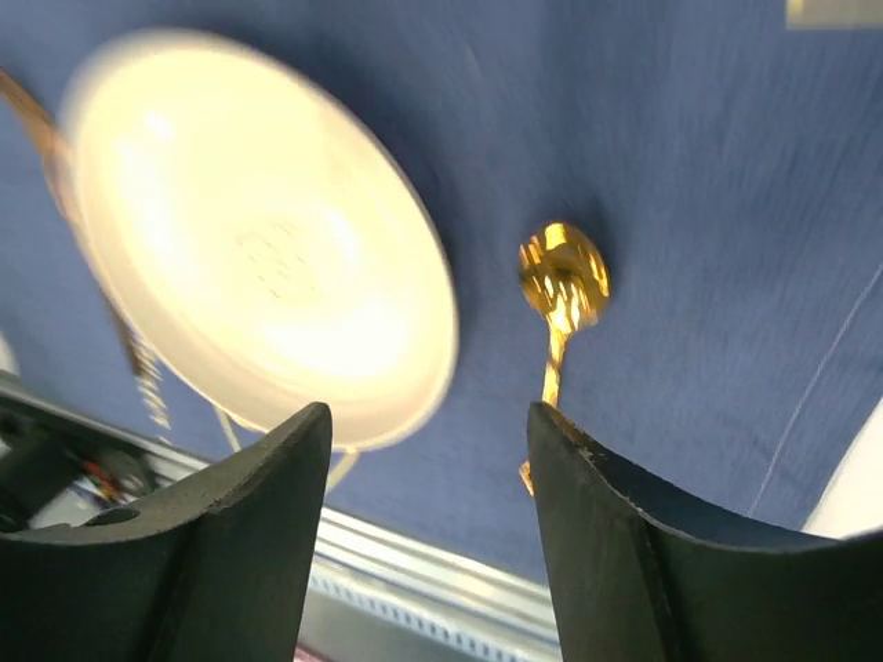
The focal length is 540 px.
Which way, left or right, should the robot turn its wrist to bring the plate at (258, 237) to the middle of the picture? Left.
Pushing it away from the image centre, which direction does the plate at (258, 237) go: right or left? Left.
